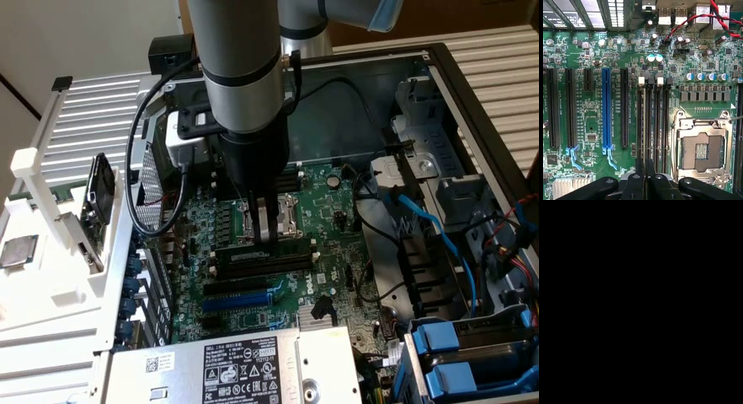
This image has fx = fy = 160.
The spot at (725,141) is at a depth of 21.1 centimeters.
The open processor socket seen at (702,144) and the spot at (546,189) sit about 20.2 centimeters from each other.
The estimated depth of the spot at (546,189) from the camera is 19.2 centimeters.
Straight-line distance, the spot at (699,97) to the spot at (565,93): 15.9 centimeters.
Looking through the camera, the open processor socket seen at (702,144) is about 20.9 centimeters away.
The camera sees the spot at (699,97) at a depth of 20.0 centimeters.
